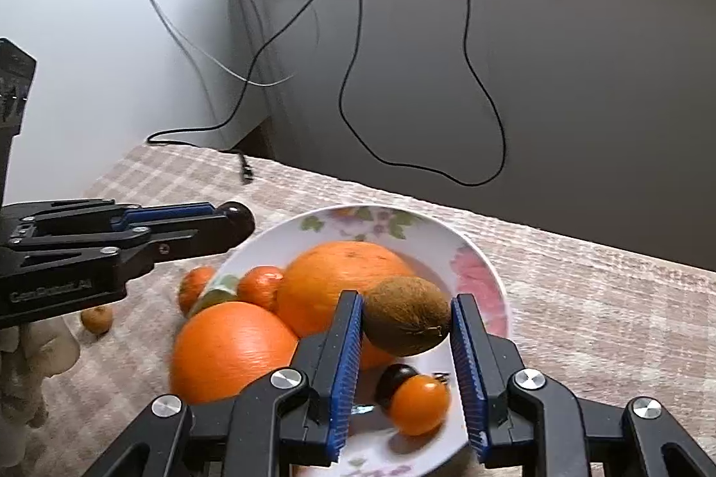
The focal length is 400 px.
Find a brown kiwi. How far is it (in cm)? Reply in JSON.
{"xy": [405, 309], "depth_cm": 11.5}
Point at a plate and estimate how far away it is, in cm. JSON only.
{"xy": [380, 460], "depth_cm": 15.0}
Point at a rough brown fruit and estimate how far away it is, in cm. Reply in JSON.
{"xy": [98, 318], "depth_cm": 22.7}
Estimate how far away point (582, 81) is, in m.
0.44
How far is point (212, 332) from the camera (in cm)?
13.8
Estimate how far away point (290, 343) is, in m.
0.15
